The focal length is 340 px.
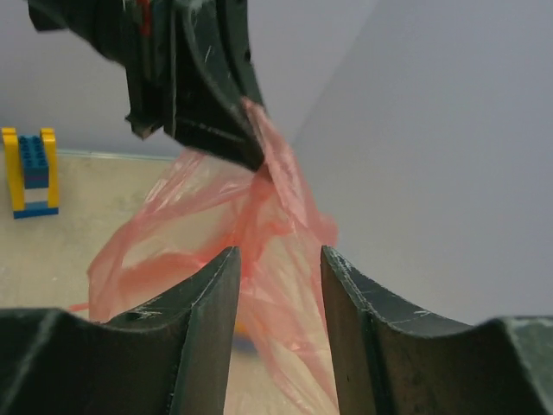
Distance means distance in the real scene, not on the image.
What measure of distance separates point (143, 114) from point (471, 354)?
0.230m

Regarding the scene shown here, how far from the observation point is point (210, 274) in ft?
0.352

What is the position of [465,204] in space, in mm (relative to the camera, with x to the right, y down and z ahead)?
(321, -15, 597)

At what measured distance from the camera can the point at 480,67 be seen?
0.570 meters

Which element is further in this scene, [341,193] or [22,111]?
[341,193]

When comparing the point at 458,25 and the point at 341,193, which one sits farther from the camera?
the point at 341,193

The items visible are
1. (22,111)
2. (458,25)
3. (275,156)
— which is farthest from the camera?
(22,111)

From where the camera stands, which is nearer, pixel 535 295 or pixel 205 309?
pixel 205 309

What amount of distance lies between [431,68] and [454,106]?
3.74 inches

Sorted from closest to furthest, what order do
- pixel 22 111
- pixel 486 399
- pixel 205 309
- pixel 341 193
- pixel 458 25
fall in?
pixel 486 399 → pixel 205 309 → pixel 458 25 → pixel 22 111 → pixel 341 193

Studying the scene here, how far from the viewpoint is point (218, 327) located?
3.67 inches

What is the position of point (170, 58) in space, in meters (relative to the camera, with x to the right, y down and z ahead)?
(-0.062, -0.085, 0.185)

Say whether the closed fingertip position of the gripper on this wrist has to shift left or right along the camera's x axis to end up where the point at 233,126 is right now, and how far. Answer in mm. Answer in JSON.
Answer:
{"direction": "left", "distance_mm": 30}

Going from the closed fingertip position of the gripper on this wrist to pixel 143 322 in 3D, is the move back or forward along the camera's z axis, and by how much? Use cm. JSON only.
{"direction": "back", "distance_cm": 8.0}

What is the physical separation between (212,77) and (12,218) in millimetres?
568

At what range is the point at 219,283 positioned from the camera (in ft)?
0.331

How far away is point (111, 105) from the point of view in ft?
2.355

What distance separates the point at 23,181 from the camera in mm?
513

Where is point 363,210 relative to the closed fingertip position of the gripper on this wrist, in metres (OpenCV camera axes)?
(0.188, -0.023, 0.646)

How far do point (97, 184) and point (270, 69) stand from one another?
46.2cm

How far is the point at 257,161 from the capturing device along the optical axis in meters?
0.235

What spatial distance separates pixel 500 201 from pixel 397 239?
0.708 feet

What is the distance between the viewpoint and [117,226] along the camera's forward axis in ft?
2.112

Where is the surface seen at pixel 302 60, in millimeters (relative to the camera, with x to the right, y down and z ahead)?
(47, -366, 813)

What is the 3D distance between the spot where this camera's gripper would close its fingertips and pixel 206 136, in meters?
0.123

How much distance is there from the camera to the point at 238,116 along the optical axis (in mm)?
211

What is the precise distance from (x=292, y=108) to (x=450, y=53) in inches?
16.30
